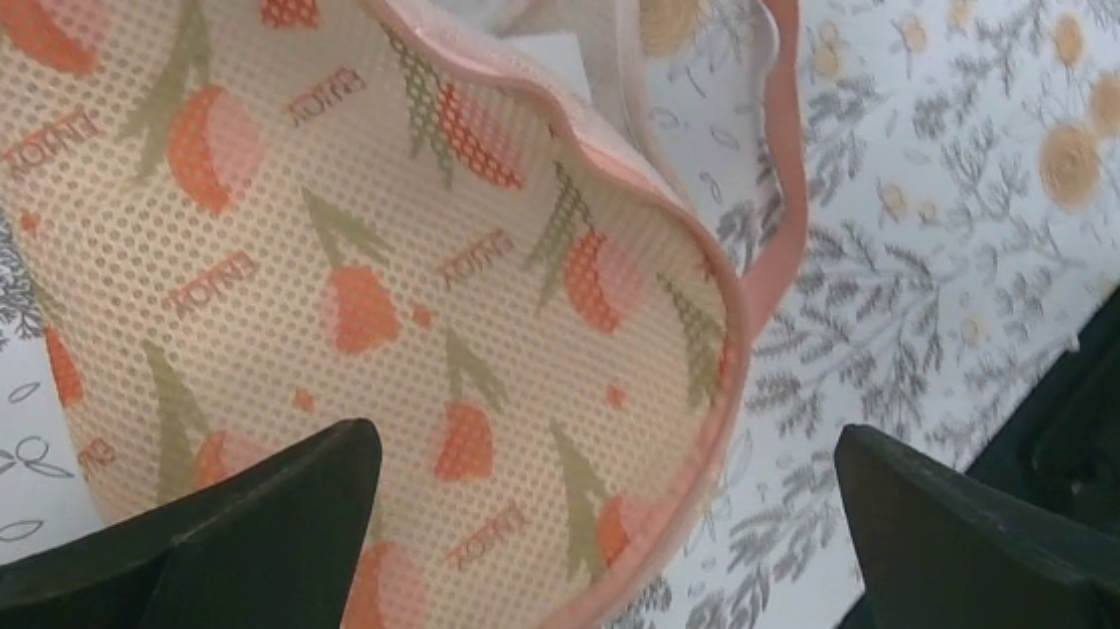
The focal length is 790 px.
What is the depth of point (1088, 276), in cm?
36.5
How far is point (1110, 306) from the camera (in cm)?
37.2
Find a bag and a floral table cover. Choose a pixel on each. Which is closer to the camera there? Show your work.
Bag: at (242, 294), depth ≈ 20.1 cm
Floral table cover: at (1038, 33), depth ≈ 34.5 cm
Comparison: 20.1 < 34.5
Answer: bag
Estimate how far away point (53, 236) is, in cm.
18.8
